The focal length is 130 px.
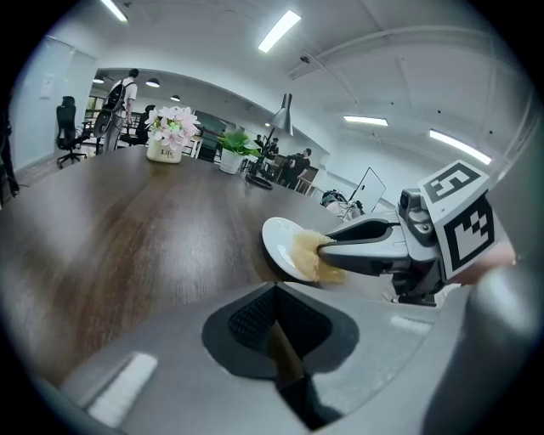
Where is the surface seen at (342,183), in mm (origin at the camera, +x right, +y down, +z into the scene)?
(2395, -1236, 4035)

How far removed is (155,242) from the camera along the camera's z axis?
115 millimetres

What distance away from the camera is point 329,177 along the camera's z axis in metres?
4.51

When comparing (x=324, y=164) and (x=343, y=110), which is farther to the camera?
(x=324, y=164)

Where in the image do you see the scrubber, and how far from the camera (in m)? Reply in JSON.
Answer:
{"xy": [307, 254], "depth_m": 0.146}

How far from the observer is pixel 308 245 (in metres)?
0.15

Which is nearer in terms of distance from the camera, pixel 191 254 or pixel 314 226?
pixel 191 254

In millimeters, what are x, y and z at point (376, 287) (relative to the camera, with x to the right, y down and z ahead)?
(251, 166, 240)

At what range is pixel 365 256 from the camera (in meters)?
0.11

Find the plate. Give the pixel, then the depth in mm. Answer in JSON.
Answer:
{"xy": [278, 241], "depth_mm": 219}

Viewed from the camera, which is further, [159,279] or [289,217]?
[289,217]

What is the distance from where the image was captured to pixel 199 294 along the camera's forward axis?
9.7 cm

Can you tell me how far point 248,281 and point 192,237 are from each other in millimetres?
92

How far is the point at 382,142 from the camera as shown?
9.701 feet

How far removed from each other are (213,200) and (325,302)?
0.27 metres

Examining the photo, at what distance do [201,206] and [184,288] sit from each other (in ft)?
0.55

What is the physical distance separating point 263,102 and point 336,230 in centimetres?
409.2

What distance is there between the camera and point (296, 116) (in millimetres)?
3232

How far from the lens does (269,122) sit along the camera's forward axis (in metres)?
0.50
